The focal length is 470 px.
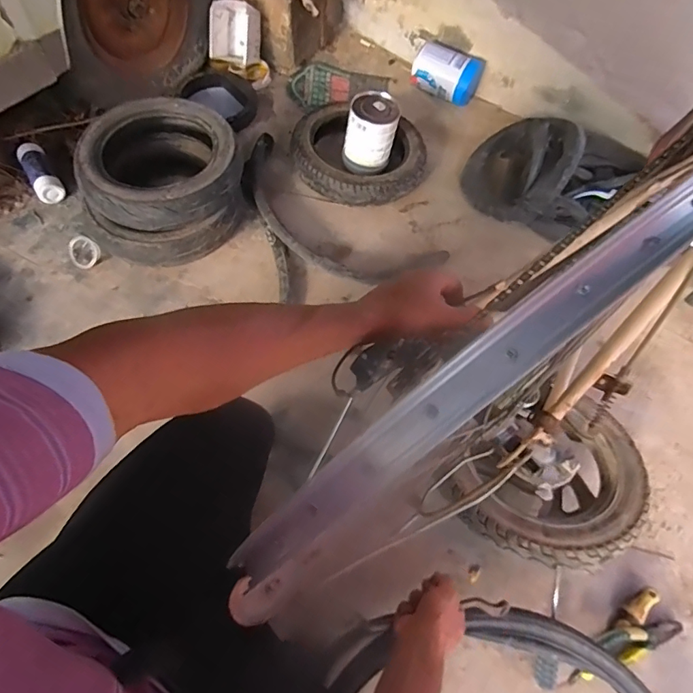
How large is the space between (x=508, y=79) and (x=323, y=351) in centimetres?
143.4

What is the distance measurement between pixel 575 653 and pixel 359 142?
1135mm

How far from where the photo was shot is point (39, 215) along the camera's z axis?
1132mm

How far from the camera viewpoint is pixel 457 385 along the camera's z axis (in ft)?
0.753

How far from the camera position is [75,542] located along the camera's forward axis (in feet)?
1.750

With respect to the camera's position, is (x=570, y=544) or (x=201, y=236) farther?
(x=201, y=236)

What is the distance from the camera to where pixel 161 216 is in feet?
3.253

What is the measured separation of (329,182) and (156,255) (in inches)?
18.69

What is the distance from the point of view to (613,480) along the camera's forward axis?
32.56 inches

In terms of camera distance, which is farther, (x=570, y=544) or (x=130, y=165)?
(x=130, y=165)

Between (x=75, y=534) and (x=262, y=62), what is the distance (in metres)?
1.441

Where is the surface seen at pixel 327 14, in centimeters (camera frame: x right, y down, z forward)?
(-6.4, -106.2, 148.2)

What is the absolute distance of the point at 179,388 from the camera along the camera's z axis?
0.337 m

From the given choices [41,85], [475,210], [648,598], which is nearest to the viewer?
[648,598]

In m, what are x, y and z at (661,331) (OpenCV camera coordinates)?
(0.697, -0.034, 1.093)

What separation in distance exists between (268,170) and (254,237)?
28.2cm

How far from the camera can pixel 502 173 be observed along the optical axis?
4.303ft

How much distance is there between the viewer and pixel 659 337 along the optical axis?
110.1 centimetres

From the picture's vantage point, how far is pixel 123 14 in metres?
1.183

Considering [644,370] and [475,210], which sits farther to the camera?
[475,210]

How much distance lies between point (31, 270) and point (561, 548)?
1.225 meters

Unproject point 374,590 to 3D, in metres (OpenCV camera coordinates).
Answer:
(0.039, 0.369, 0.722)

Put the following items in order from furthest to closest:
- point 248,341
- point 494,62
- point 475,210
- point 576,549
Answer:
point 494,62, point 475,210, point 576,549, point 248,341
